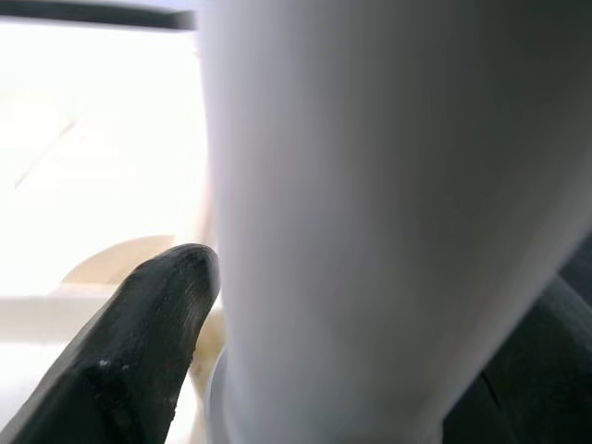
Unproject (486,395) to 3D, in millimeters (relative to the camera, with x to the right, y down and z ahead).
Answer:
(35, 32, 67)

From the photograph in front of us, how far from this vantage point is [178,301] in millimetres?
71

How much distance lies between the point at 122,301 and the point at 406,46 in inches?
2.37

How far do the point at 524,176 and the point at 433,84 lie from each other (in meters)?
0.01

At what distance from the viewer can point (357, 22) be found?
37 mm

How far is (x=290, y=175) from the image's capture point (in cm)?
4.8

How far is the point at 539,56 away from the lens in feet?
0.11

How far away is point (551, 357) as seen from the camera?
58mm

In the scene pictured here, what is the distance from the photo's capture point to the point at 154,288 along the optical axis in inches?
2.71

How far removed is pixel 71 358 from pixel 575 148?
2.76 inches

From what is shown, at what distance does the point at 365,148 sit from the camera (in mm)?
42

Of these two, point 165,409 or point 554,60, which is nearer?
point 554,60

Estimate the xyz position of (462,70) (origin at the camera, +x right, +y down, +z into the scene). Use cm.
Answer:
(1.6, -1.4, 3.6)

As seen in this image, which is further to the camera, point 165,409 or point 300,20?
point 165,409

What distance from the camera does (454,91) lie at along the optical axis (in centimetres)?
3.7

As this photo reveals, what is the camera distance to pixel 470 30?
0.03 meters

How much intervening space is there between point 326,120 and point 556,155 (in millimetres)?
24

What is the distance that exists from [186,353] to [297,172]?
4.5cm

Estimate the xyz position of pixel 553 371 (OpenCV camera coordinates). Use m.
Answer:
(0.040, 0.024, 0.058)

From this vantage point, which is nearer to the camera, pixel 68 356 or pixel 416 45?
pixel 416 45
